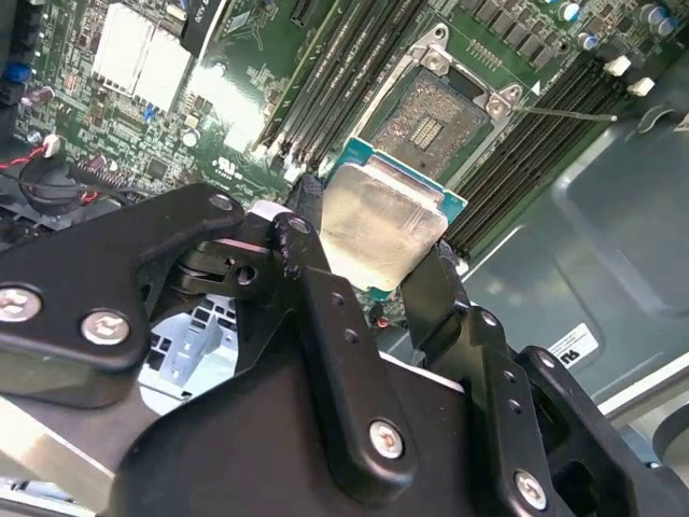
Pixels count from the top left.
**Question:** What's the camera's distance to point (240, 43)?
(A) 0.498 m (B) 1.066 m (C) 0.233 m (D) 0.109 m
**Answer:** (C)

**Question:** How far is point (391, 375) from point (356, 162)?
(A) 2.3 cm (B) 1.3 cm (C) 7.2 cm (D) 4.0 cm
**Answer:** (C)

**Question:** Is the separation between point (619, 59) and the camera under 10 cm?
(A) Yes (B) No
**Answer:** (B)

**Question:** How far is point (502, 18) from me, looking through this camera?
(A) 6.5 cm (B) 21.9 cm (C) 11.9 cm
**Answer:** (B)

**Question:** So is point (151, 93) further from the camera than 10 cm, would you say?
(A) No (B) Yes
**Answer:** (B)

